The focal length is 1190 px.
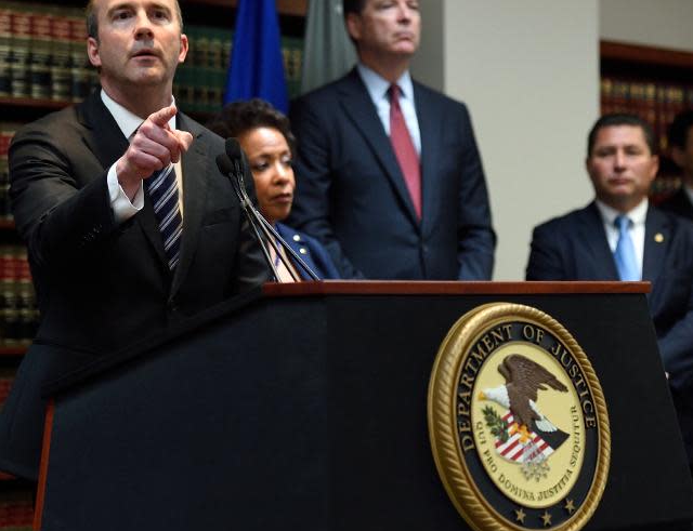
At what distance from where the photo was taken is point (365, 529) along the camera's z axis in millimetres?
1245

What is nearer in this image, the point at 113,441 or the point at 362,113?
the point at 113,441

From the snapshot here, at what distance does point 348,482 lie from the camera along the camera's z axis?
4.09 feet

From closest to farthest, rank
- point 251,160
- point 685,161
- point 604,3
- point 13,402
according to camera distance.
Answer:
1. point 13,402
2. point 251,160
3. point 685,161
4. point 604,3

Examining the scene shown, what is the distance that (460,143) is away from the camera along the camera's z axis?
3577mm

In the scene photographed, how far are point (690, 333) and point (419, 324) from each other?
7.31 ft

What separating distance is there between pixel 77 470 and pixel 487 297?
0.56 metres

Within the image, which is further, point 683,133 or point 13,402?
point 683,133

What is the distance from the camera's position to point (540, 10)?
4.43m

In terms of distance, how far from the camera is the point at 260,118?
288 centimetres

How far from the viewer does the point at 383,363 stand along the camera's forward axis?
1.31 meters

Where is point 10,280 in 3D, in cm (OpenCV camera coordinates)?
(-112, 5, 395)

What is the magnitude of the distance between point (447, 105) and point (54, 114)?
1.90 metres

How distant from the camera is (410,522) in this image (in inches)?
50.3

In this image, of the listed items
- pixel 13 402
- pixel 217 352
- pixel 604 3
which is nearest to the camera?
pixel 217 352

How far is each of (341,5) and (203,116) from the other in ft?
2.05

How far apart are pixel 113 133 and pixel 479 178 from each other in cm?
194

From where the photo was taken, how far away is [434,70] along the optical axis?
4.29m

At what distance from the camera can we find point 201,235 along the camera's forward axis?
5.88ft

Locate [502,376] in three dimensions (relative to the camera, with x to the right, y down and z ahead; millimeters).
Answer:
(182, 130, 1380)

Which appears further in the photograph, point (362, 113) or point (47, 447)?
point (362, 113)

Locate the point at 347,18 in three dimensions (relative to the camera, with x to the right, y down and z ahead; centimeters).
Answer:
(0, -77, 369)

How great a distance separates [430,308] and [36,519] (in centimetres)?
59
